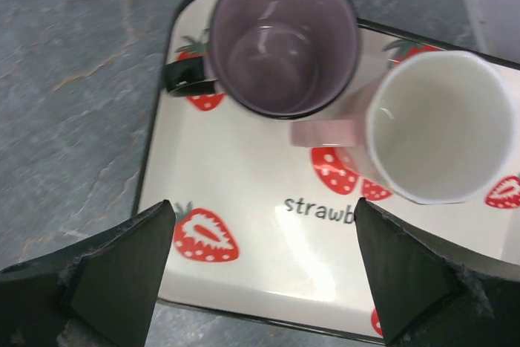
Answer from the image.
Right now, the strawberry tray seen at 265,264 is 15.2 centimeters from the gripper tips.
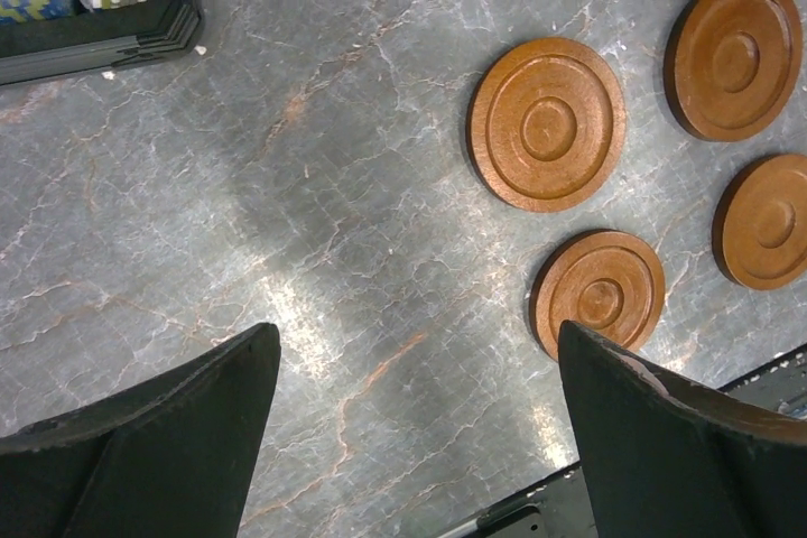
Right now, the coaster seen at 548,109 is 22.2 centimeters from the gripper tips.
